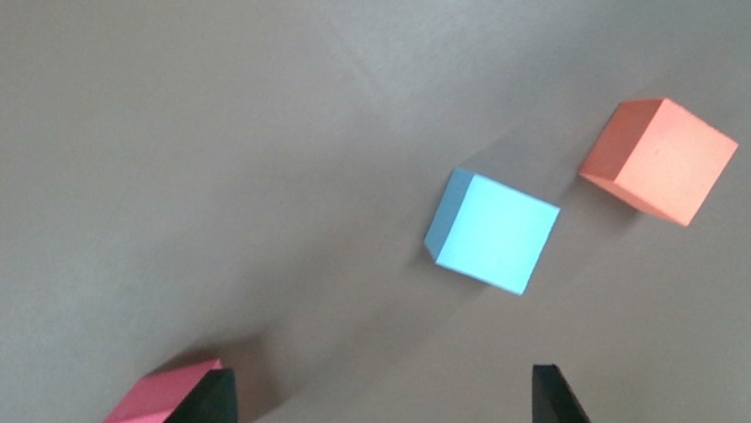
### If the image's left-right axis were kept as is, which side of the orange cube located at [658, 157] would the light blue block located at [488, 232] be on: right or left?
Left

### For 'the gripper does not have the light blue block located at [488, 232] on its ___ side' to be accurate in the camera view, which word goes in the blank, right or left?
Left

### If a vertical crop line were drawn between the orange cube located at [658, 157] and the red block located at [157, 395], which side, left or right, should you keep to retain the orange cube located at [658, 157]?
Right

### Does dragging the red block located at [157, 395] leftward take it away from the middle of the image?
Yes

